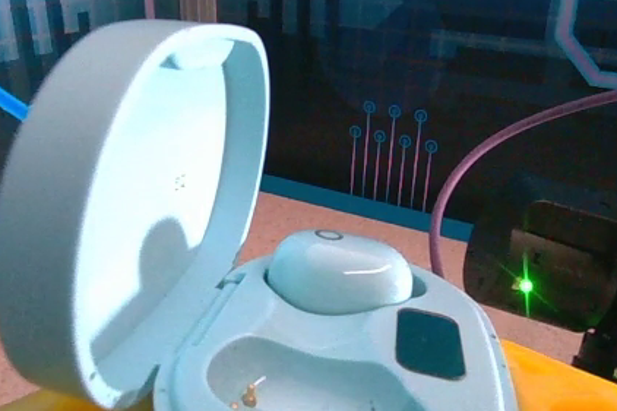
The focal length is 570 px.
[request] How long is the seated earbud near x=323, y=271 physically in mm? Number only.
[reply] 23
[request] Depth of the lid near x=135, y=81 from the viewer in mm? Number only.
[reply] 63
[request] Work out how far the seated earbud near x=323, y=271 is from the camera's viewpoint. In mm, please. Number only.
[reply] 86
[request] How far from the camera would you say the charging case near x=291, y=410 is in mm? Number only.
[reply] 70
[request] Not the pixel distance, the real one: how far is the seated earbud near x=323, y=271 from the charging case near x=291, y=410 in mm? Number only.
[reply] 22
